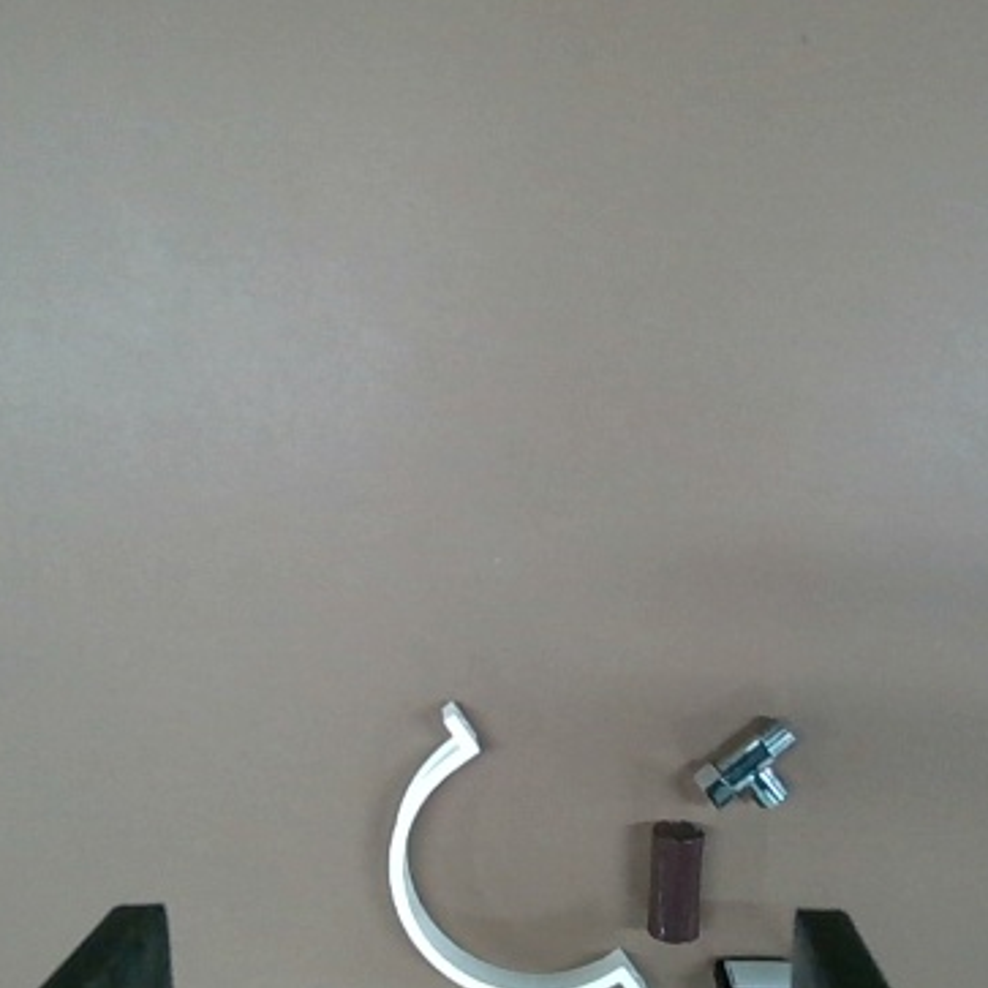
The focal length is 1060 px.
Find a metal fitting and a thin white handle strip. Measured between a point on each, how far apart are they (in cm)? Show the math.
Metal fitting: pixel (741, 768), depth ≈ 57.8 cm
Thin white handle strip: pixel (480, 978), depth ≈ 58.9 cm
Gap in the image plane ≈ 18.7 cm
Depth gap = 58.9 − 57.8 = 1.1 cm
Straight-line distance = √(gap in the image plane² + depth gap²) = √(18.7² + 1.1²) = 18.7 cm
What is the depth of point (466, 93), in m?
0.546
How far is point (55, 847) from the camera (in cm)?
58.5
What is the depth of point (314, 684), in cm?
58.1
